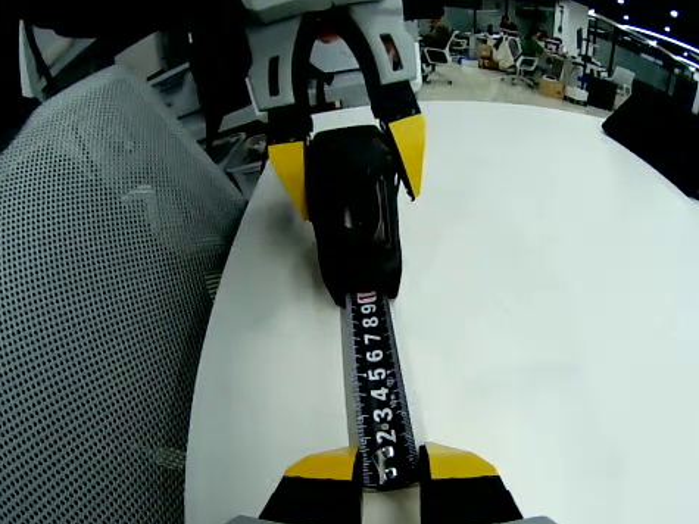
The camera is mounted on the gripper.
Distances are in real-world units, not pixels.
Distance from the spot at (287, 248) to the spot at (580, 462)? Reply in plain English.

The direct distance between the spot at (580, 462) and the spot at (287, 248) works out to 0.229m.

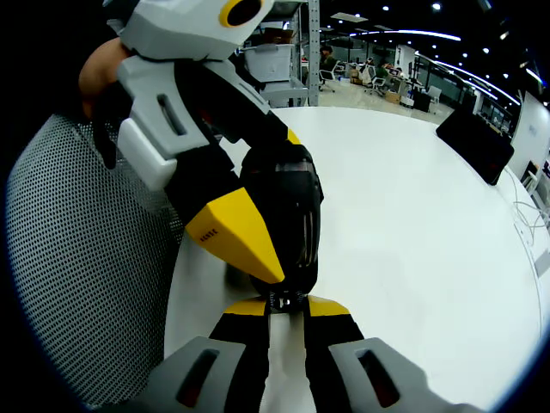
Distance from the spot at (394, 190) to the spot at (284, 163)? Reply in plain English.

The direct distance between the spot at (284, 163) and the spot at (394, 190) works out to 0.171m.

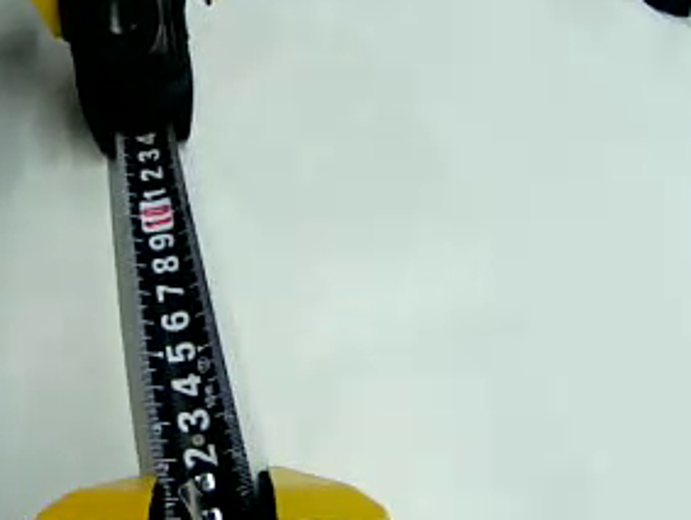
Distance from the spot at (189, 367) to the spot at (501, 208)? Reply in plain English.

The direct distance between the spot at (501, 208) and the spot at (189, 367) works out to 0.136m.

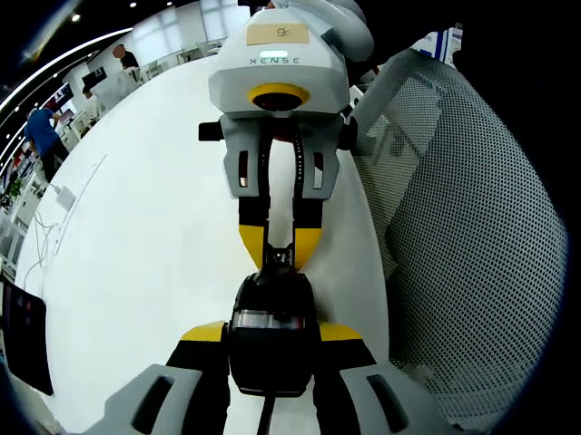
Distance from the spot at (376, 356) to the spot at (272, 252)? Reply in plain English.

The direct distance between the spot at (272, 252) and the spot at (376, 356) works out to 0.142m.

